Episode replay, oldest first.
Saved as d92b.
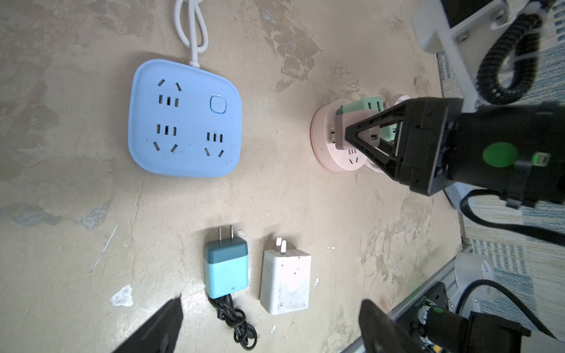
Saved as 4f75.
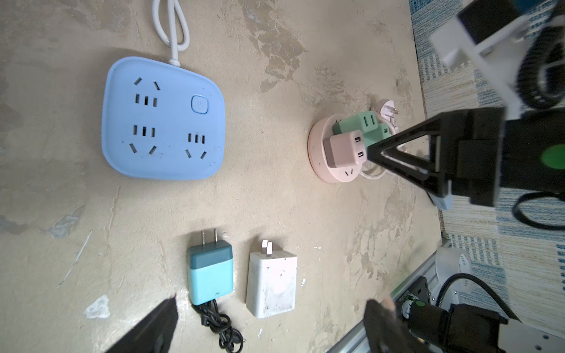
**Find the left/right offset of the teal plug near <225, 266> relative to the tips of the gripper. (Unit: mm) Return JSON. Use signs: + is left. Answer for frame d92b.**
{"left_mm": 47}

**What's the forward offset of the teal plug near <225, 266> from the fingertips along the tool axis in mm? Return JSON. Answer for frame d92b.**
{"estimate_mm": 72}

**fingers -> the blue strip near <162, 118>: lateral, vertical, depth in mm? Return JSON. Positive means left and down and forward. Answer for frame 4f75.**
{"left_mm": 90, "down_mm": -51, "forward_mm": 101}

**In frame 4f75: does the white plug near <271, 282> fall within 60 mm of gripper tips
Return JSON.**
{"estimate": false}

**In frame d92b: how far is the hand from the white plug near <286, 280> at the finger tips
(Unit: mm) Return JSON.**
{"estimate_mm": 143}

